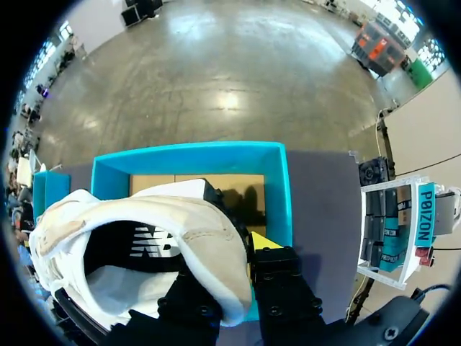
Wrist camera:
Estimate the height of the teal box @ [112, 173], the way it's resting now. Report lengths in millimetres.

138 mm

